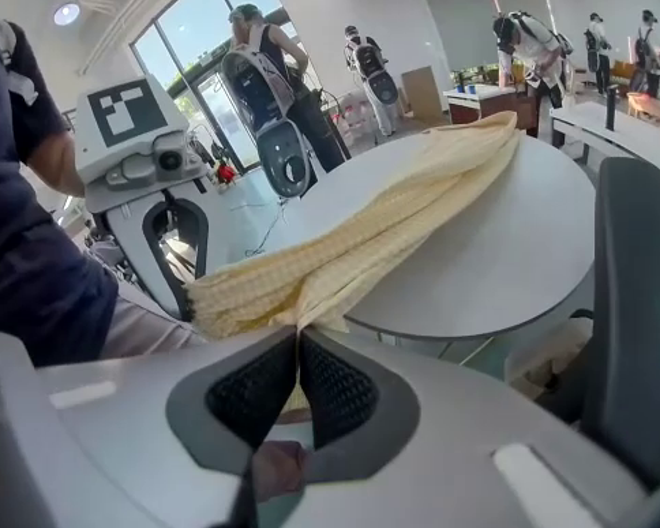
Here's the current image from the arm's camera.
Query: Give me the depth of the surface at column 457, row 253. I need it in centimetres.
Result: Roughly 18 centimetres.
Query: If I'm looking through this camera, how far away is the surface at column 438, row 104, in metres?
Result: Roughly 3.00 metres.
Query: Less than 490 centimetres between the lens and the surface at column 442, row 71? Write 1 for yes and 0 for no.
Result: 1
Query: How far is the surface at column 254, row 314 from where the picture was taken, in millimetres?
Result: Roughly 138 millimetres.
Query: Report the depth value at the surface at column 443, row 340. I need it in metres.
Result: Roughly 0.15 metres.
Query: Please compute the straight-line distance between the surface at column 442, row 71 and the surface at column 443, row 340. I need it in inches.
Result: Roughly 186 inches.
